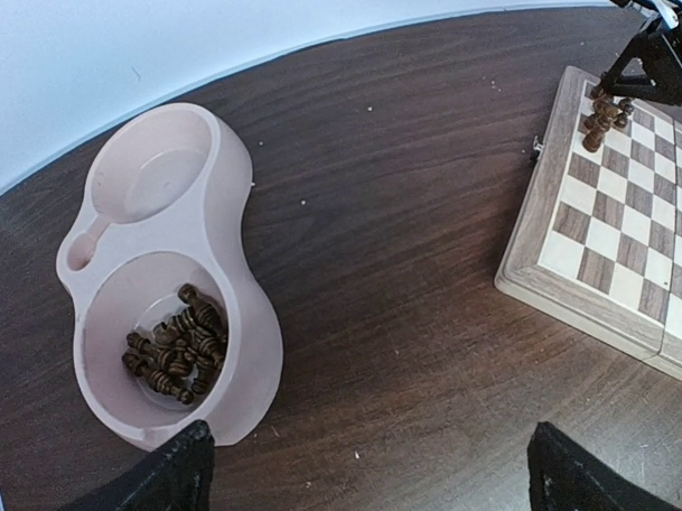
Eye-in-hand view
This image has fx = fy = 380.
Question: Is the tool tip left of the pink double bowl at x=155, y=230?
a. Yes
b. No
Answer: b

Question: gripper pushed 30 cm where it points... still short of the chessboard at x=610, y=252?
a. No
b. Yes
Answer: a

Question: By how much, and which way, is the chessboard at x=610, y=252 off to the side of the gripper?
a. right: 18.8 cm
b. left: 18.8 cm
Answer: a

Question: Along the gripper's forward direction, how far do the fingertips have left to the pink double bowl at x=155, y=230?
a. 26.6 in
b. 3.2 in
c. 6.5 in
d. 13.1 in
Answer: c

